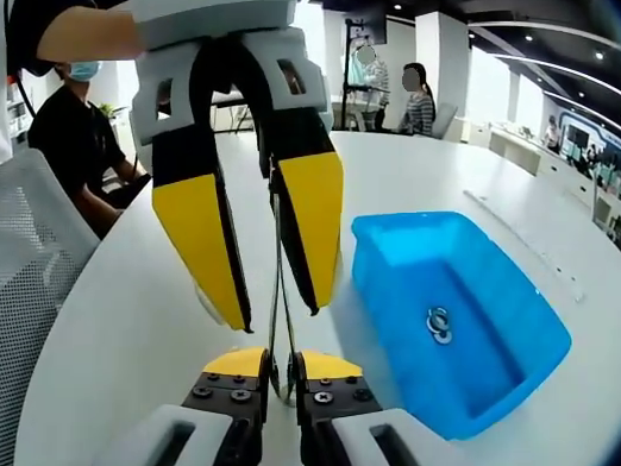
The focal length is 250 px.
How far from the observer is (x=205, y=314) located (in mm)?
169

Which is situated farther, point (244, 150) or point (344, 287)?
point (244, 150)

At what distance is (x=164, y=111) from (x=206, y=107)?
1.7 cm

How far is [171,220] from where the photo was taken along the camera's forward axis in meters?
0.065

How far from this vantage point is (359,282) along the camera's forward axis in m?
0.191

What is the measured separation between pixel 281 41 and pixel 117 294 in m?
0.230

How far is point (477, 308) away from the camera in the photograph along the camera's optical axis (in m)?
0.177

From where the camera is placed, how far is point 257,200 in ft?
1.065

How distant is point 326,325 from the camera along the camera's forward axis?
6.69 inches

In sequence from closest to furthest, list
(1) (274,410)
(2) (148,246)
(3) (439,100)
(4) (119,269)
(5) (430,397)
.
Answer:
(5) (430,397)
(1) (274,410)
(4) (119,269)
(2) (148,246)
(3) (439,100)

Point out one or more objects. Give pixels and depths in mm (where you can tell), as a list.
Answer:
- blue container [390, 291]: 142 mm
- thin metal tweezers [280, 256]

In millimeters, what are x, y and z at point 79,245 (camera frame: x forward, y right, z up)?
(202, -269, -14)

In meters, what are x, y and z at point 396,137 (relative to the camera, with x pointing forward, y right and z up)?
(0.746, 0.286, 0.310)

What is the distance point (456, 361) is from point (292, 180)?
16.5 centimetres

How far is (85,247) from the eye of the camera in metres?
0.210

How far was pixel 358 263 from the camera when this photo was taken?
0.626 ft

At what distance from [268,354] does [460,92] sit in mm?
4820

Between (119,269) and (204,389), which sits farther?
(119,269)
